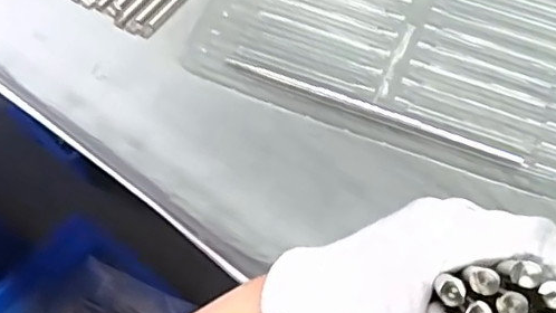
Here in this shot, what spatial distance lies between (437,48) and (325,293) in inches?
10.31

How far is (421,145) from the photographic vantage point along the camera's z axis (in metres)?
0.420

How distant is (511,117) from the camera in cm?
42.9

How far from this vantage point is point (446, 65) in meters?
0.448

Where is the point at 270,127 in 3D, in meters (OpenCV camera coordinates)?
(-0.003, -0.019, 0.433)

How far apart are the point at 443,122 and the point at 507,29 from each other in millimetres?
95

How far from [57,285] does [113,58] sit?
0.705m

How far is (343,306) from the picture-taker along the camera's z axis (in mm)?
242

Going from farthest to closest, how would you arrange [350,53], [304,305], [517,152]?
[350,53] → [517,152] → [304,305]

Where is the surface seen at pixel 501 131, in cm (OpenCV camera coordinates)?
(15.6, -1.7, 42.5)

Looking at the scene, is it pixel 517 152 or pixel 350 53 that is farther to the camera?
pixel 350 53

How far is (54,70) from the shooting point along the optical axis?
46.0cm

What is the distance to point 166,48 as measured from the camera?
46.4 centimetres

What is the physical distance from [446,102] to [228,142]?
0.154m

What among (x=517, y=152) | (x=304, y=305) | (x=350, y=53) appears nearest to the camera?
(x=304, y=305)

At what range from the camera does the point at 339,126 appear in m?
0.431

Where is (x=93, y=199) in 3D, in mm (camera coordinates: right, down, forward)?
(-294, 72, 1049)

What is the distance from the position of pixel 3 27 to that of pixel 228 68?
16.5 cm

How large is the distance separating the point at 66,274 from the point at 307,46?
0.756m

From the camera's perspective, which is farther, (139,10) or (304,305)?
(139,10)

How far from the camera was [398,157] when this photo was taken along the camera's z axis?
41.9 centimetres

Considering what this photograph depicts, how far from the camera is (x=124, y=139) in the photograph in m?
0.434
